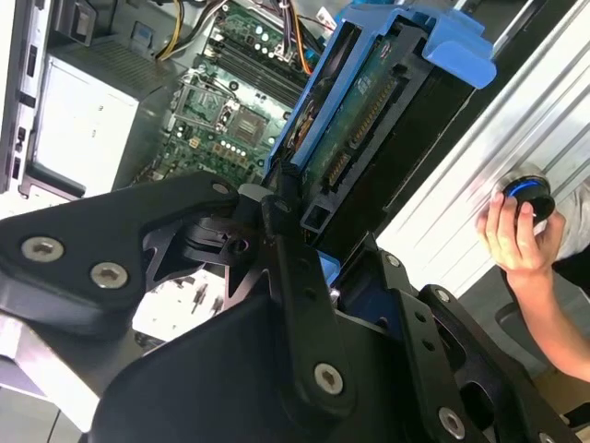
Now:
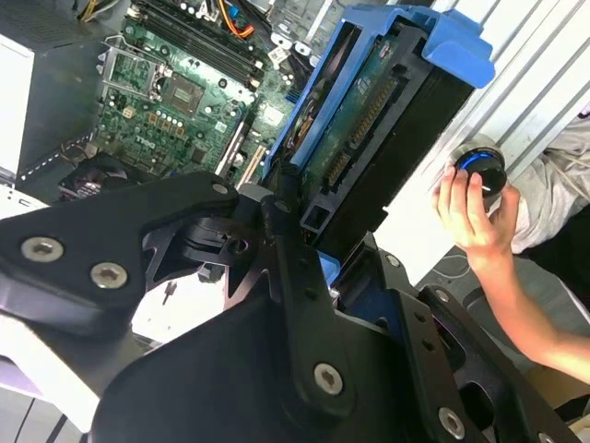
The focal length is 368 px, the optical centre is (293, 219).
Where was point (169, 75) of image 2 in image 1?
[236, 108]
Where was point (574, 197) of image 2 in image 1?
out of view
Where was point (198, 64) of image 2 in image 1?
[265, 98]
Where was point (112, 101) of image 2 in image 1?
[179, 132]
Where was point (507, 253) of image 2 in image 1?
[548, 274]
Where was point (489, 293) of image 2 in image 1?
[526, 310]
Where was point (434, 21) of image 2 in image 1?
on the gripper
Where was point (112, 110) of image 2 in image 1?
[178, 140]
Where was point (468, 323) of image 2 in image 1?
on the gripper
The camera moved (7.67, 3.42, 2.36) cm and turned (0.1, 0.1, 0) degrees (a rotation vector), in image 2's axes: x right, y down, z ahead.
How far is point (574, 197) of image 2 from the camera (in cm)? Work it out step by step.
Match in image 1: out of view, so can't triangulate
Estimated depth: about 71.6 cm
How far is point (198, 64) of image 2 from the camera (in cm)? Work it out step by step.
Match in image 1: (265, 98)
Lens distortion: small
Without the rotation = (265, 98) rotated by (-0.1, -0.1, 0) degrees = (264, 99)
Parallax in x = 264 - 198 = 66 px
Pixels from centre = 264 - 293 = -29 px
Depth = (focal length * move right - pixels from centre * move ahead) / parallax = (368 * 7.67 - (-29) * 2.36) / 66 = (2822.56 - (-68.44)) / 66 = 2891 / 66 = 43.8 cm
